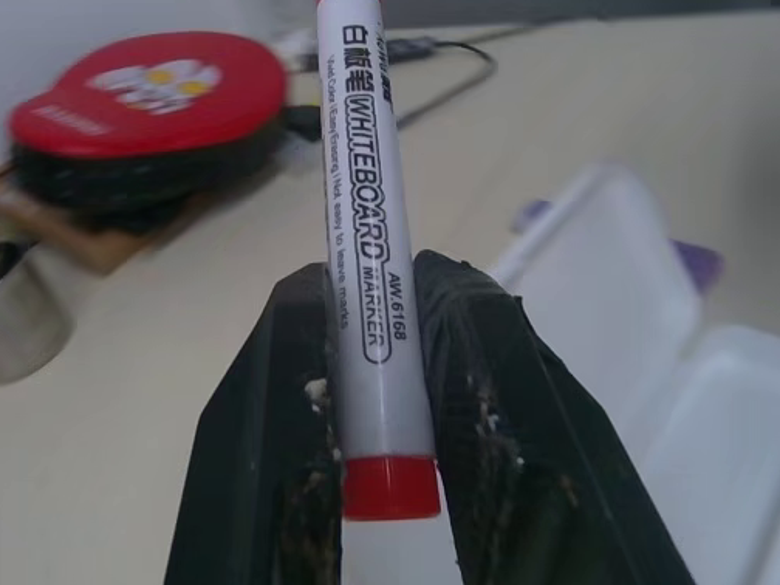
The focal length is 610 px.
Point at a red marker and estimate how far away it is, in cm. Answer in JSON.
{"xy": [384, 415], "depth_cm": 7.9}
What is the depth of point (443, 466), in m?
0.077
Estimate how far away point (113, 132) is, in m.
0.454
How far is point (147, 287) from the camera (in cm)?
45.4
